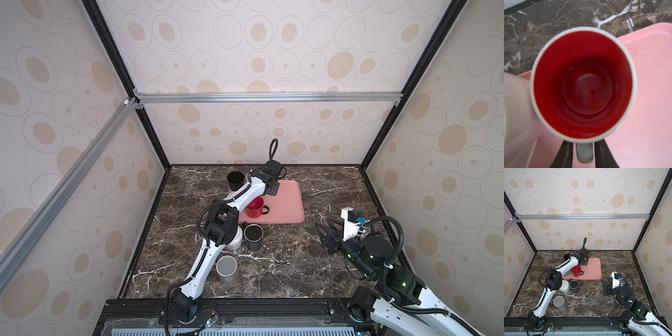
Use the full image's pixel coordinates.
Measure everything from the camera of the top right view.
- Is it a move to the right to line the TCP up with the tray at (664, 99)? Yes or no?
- yes
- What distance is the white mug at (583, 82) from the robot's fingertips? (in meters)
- It's 0.068 meters.
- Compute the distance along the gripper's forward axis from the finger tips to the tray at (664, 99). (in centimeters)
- 5.2 centimeters more.
